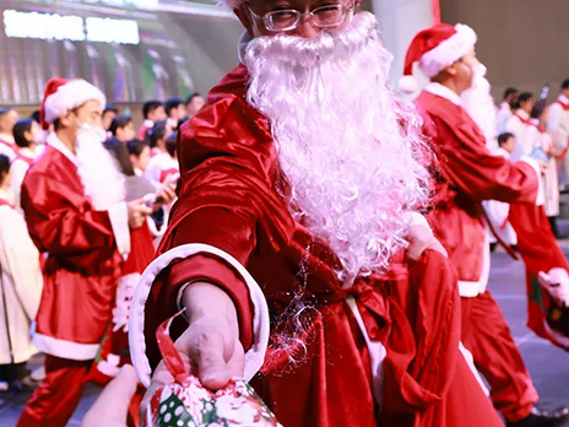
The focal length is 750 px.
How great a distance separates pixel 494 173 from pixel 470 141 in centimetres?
16

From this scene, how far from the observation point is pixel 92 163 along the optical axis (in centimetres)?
367

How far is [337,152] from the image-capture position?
5.44 feet

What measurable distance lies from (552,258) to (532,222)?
7.2 inches

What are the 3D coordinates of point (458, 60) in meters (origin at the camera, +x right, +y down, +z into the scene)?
(0.80, -0.70, 3.46)

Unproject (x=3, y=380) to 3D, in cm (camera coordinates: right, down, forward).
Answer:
(-192, 114, 505)

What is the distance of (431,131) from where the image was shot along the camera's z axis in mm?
2600

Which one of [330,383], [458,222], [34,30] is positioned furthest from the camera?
[34,30]

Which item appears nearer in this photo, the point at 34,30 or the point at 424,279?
the point at 424,279

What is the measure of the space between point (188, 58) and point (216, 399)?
10.4 meters

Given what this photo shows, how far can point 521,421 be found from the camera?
11.6ft

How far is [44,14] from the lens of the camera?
8.99 meters

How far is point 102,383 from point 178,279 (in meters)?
2.84

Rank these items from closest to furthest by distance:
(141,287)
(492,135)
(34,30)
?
(141,287) → (492,135) → (34,30)

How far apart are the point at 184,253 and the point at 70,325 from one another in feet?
7.88

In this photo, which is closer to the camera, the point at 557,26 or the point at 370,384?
the point at 370,384

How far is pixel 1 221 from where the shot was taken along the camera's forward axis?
4.86 metres

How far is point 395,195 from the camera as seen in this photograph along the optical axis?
1.71 meters

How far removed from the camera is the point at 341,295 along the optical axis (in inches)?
62.3

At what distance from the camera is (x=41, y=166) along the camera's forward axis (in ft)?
11.5

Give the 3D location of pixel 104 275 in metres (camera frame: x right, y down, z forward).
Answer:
(-0.85, 0.29, 3.53)

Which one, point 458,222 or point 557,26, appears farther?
point 557,26

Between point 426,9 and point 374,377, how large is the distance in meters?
10.6
